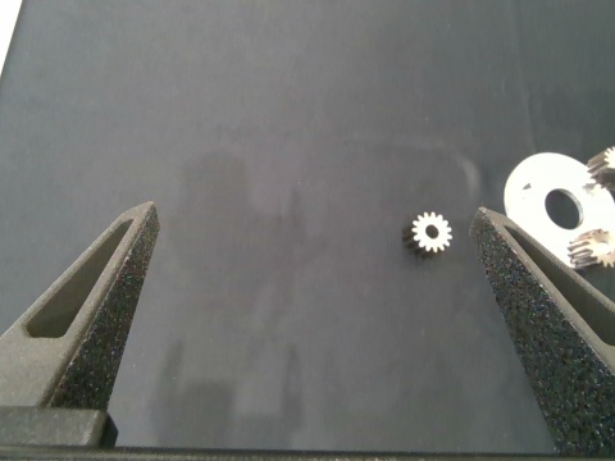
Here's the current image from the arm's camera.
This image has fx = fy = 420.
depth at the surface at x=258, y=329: 388 mm
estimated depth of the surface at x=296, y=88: 475 mm
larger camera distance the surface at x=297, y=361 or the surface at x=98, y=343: The surface at x=297, y=361
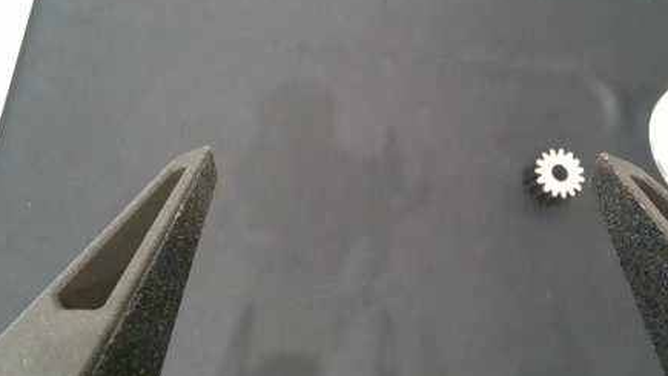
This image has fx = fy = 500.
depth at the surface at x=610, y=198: 113 mm
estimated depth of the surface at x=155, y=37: 430 mm
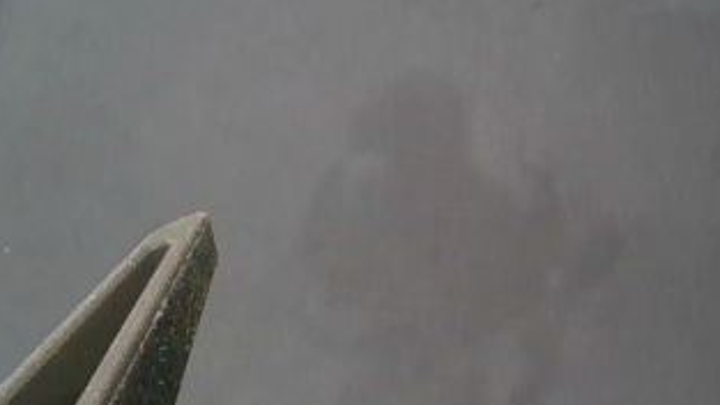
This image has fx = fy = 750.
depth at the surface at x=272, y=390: 363 mm
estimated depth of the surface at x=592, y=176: 387 mm
